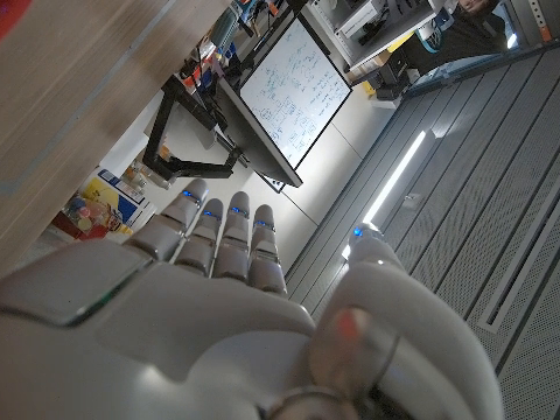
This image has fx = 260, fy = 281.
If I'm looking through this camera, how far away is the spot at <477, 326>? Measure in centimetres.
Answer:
122.2 centimetres
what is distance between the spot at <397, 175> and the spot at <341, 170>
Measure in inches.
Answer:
29.2 inches
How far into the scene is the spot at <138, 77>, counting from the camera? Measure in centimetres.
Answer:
45.8 centimetres
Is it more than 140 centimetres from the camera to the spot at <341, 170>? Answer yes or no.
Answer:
yes
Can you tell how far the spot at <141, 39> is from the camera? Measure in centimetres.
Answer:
37.7 centimetres
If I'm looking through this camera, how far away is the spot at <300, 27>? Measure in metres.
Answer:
2.150 metres
